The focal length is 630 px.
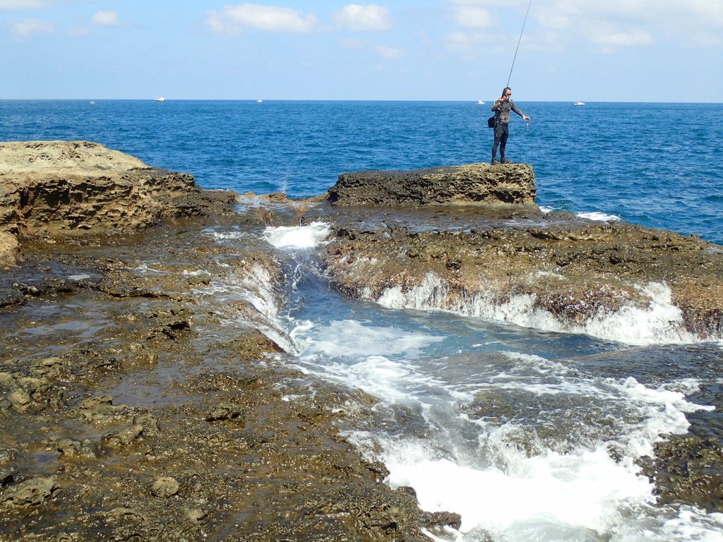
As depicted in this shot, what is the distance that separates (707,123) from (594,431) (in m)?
84.3

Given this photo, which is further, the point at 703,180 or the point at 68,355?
the point at 703,180

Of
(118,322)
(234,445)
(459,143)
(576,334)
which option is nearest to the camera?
(234,445)

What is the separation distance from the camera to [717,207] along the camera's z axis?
2333 centimetres

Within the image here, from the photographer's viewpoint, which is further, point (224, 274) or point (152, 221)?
point (152, 221)

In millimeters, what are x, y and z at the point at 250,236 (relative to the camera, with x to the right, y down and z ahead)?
(-2628, -809, 14805)

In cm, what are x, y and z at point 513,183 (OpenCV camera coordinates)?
(406, -234, 1670)

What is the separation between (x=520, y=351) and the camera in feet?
34.0

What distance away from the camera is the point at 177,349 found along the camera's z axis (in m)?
8.06

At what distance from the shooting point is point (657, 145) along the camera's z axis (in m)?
45.2

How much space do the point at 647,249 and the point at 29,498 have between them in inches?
455

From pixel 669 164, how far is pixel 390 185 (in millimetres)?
24160

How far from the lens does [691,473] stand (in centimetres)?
618

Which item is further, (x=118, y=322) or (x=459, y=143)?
(x=459, y=143)

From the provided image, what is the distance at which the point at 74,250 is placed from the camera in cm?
1222

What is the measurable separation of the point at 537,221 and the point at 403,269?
11.8 feet

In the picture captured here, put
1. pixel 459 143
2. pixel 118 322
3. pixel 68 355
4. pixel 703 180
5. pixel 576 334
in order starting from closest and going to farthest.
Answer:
1. pixel 68 355
2. pixel 118 322
3. pixel 576 334
4. pixel 703 180
5. pixel 459 143

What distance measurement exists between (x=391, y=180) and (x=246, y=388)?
11.2 meters

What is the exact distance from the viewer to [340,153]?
38094 mm

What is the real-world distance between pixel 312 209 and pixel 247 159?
18801mm

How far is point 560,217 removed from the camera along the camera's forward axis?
1465 cm

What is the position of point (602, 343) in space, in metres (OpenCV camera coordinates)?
(4.18, 1.26, 10.87)

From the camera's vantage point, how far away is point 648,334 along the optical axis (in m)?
11.0
